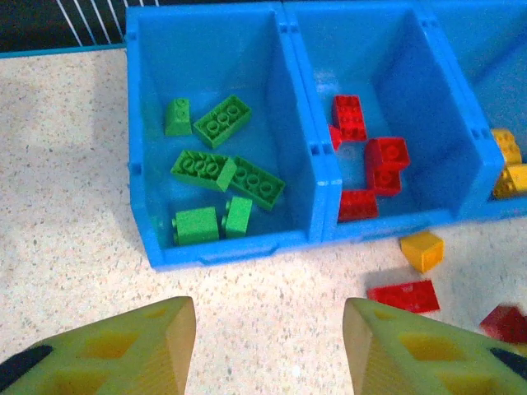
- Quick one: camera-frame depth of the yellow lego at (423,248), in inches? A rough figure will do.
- Its depth is about 13 in.
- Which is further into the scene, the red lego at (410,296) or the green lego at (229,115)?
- It would be the green lego.
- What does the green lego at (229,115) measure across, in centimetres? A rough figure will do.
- Best guess: 4 cm.
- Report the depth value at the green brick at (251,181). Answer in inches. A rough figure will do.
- Approximately 14 in.
